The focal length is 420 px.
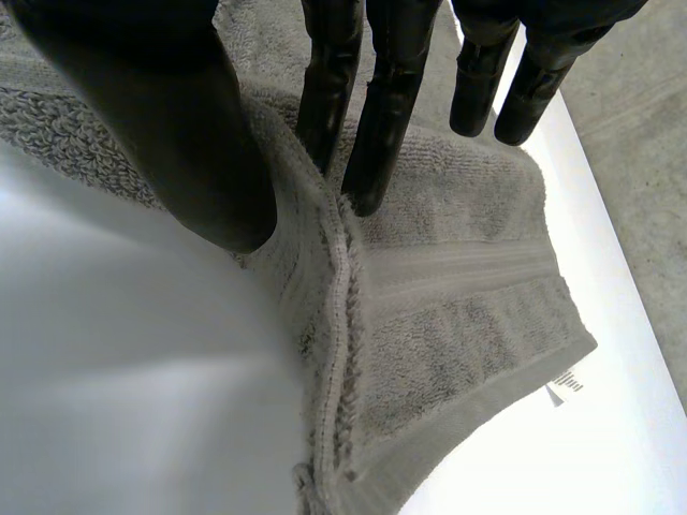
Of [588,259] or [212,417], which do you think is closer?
[212,417]

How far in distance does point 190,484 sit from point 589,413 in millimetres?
324

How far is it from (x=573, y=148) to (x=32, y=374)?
655 millimetres

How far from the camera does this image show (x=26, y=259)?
12.9 centimetres

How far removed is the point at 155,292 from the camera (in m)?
0.145

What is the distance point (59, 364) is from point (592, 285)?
47.9 cm

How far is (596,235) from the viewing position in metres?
0.521

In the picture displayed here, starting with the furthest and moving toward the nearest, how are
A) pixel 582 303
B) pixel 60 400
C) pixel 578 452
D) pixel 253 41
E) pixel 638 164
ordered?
1. pixel 638 164
2. pixel 582 303
3. pixel 578 452
4. pixel 253 41
5. pixel 60 400

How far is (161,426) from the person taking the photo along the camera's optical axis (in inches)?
5.25

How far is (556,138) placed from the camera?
549 millimetres

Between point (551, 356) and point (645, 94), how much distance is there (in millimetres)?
482

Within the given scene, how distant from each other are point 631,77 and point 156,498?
72.9 centimetres

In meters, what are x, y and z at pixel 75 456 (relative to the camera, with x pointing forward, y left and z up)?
(0.119, 0.075, -0.058)

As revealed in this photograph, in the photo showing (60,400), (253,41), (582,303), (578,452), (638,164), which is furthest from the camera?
(638,164)

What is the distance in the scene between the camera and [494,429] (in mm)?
243

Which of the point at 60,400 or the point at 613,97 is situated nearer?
the point at 60,400

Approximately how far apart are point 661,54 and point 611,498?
56.4 cm

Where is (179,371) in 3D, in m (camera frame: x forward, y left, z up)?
(0.142, 0.054, -0.040)

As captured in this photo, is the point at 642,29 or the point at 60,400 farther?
the point at 642,29

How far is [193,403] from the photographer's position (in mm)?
141

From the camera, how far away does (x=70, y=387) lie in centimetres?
12.3

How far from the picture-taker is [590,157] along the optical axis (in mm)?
621

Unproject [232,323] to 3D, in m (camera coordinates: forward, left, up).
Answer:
(0.157, 0.040, -0.026)
